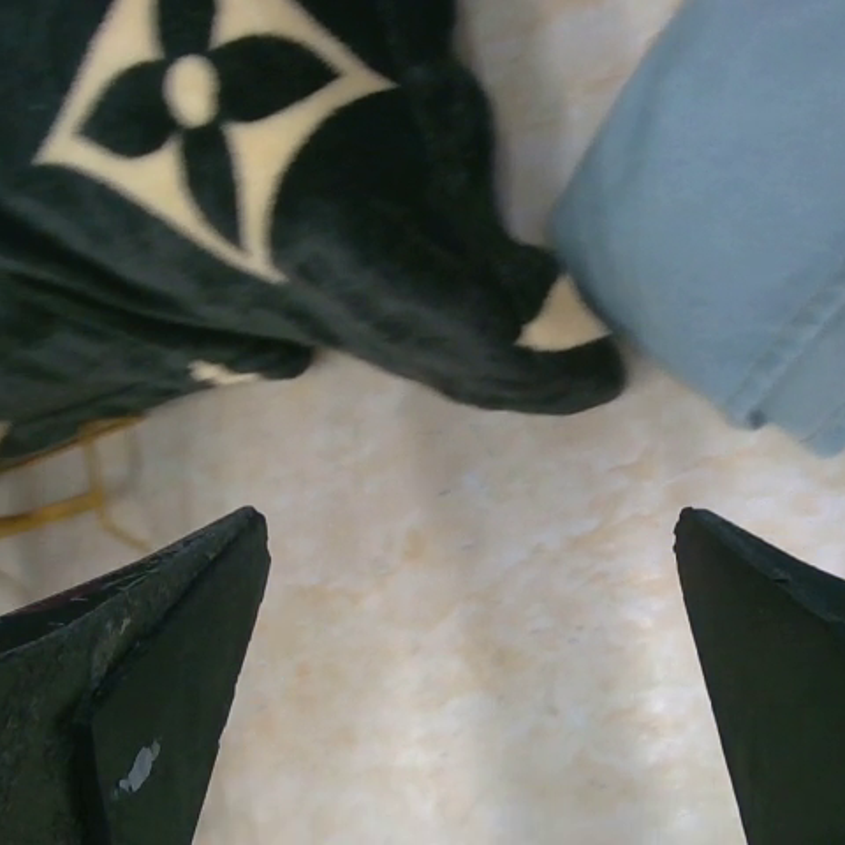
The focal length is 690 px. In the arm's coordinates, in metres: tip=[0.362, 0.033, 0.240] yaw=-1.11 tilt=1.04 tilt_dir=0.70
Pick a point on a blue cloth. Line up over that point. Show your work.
Blue cloth: pixel (807, 210)
Going straight down, the gripper lands at: (641, 517)
Error right in the picture: about 0.083 m
Error up in the picture: about 0.135 m
Picture right, in the arm's axes = (cos(yaw), sin(yaw)) = (cos(-1.11), sin(-1.11)) = (0.445, -0.896)
Picture up, in the arm's axes = (-sin(yaw), cos(yaw)) = (0.896, 0.445)
Move = error right * picture right + error up * picture up = 0.083 * (0.445, -0.896) + 0.135 * (0.896, 0.445) = (0.158, -0.014) m
New position = tip + move = (0.362, 0.033) + (0.158, -0.014) = (0.520, 0.019) m
Distance to move = sqrt(0.158^2 + (-0.014)^2) = 0.159 m
Lined up before the move (within 0.02 m)? 0.159 >= 0.02, so no
